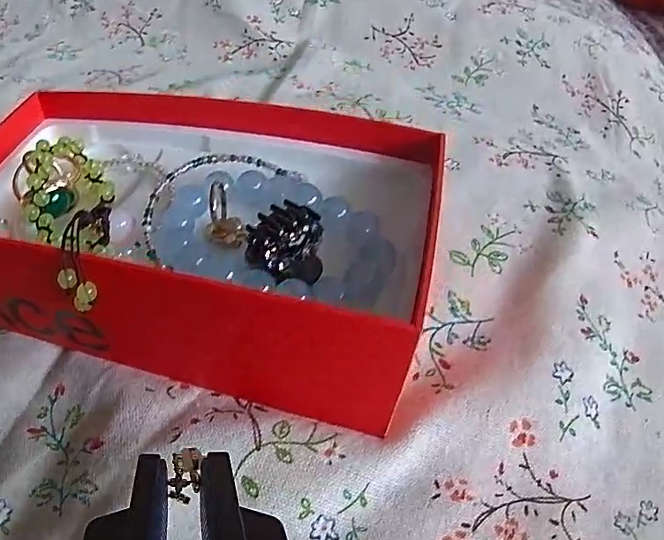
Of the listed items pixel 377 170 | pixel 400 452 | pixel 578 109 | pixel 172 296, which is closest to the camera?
pixel 172 296

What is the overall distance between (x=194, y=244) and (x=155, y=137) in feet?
0.224

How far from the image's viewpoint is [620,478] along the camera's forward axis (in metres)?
0.172

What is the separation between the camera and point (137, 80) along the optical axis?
1.078ft

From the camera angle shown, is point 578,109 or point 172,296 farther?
point 578,109

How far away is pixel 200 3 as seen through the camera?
39.7 cm

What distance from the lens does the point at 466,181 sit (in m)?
0.266

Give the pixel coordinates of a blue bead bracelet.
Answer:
(350, 258)

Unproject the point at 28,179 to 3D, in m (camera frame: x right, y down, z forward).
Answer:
(-0.103, -0.034, 0.166)

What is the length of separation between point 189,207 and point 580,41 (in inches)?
14.70

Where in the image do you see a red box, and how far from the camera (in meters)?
(228, 328), 0.147 meters

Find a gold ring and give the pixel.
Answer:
(223, 222)

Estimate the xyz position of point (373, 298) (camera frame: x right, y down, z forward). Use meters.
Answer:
(0.012, 0.008, 0.155)

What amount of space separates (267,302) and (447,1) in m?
0.362

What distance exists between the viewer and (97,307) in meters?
0.156

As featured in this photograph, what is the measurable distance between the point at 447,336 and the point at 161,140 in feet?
0.447

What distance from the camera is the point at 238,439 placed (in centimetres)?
15.8

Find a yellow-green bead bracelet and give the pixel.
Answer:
(58, 191)

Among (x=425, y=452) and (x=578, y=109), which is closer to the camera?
(x=425, y=452)

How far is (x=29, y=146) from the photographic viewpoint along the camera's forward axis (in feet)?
0.670

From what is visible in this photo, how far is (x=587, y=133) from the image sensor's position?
35.1 cm
